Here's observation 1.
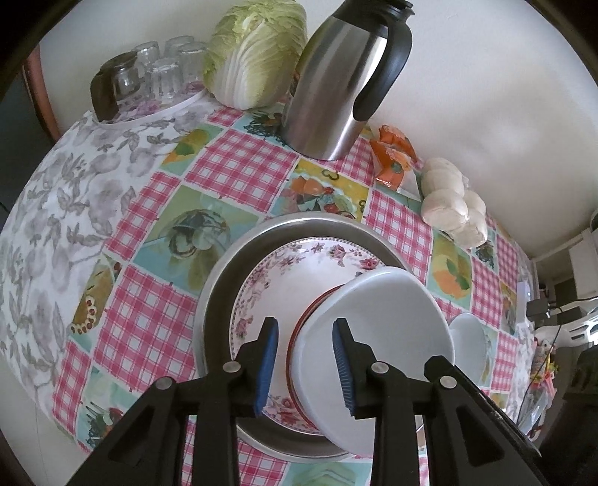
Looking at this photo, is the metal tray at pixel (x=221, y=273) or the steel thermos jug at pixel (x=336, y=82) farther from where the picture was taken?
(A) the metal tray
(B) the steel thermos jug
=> B
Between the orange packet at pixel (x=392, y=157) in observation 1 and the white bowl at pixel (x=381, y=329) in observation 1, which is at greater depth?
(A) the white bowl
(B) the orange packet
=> B
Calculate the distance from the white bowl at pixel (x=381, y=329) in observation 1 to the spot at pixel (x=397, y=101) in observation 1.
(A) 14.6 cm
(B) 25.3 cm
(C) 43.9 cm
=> C
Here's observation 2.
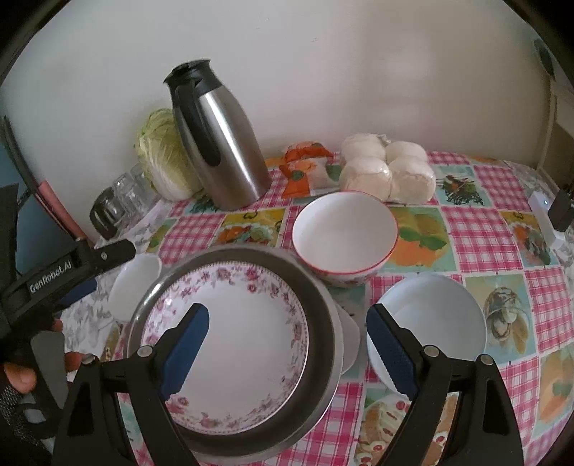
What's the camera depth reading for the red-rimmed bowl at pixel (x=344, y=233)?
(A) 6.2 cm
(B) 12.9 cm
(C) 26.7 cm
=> C
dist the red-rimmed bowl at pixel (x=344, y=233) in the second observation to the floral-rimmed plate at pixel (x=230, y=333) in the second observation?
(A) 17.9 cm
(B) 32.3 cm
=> A
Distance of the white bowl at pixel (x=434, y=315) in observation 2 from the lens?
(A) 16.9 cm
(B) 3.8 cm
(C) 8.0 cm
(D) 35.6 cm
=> A
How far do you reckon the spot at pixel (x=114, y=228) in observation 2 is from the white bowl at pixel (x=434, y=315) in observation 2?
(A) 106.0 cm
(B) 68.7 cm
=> B
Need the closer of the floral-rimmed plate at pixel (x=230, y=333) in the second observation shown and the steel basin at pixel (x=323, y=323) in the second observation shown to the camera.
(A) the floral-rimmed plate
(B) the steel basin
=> B
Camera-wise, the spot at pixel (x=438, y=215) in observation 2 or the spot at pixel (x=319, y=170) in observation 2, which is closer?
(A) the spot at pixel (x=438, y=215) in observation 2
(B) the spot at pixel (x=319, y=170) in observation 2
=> A
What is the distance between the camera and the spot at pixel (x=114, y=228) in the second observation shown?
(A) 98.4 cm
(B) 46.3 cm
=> B
